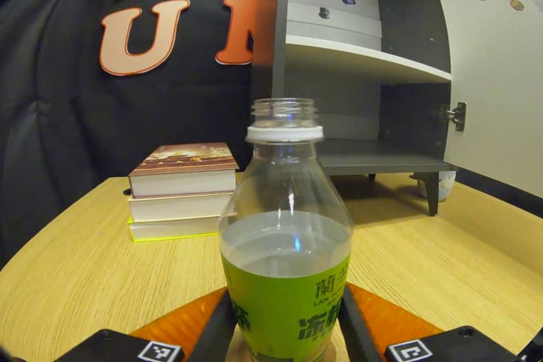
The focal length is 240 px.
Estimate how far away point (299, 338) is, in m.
0.099
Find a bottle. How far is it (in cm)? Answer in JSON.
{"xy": [285, 220], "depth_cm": 9.3}
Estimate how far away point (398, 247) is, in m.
0.327
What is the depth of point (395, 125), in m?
0.545
